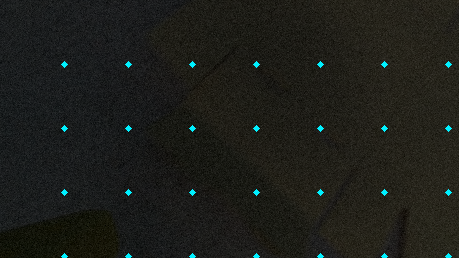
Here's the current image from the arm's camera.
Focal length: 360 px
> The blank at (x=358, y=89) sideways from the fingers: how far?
About 4.6 centimeters to the right.
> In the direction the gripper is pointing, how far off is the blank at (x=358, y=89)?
That'd be 15.0 centimeters.
